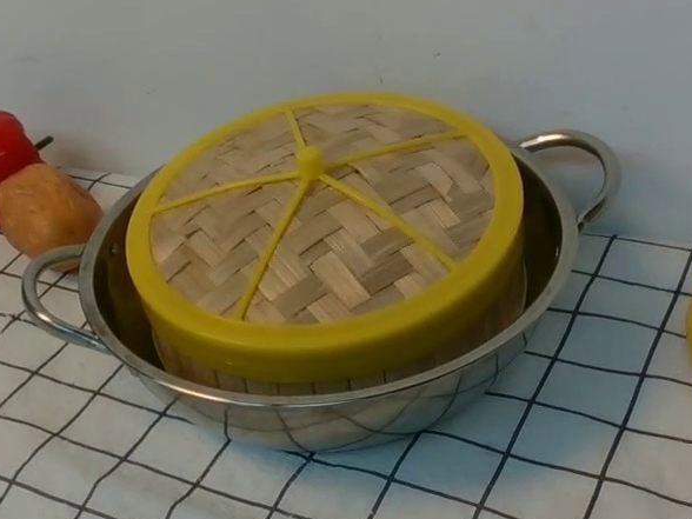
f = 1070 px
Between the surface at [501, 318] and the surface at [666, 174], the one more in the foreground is the surface at [501, 318].
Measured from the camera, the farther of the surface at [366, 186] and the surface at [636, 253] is the surface at [636, 253].
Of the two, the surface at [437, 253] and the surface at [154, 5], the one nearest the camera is the surface at [437, 253].
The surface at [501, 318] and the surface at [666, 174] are 6.9 in apart.
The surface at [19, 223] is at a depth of 28.1 in.
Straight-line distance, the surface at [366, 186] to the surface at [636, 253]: 7.8 in.
